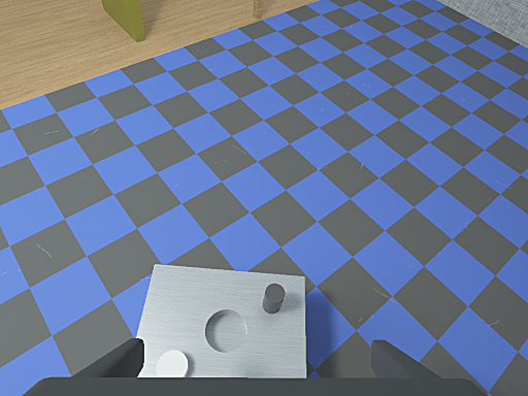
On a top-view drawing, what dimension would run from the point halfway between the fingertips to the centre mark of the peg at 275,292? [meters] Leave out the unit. 0.055
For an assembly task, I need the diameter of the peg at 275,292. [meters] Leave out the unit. 0.014
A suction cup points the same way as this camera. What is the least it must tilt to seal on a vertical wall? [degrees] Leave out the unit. 54
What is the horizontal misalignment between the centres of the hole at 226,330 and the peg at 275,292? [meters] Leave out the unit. 0.037
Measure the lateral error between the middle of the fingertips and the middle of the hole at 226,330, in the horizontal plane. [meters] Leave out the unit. 0.038
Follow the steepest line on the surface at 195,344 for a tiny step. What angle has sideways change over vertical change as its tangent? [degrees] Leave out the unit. 90
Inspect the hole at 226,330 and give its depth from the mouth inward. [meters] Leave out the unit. 0.011
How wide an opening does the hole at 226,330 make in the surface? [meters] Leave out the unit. 0.029
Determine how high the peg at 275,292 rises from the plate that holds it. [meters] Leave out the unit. 0.024
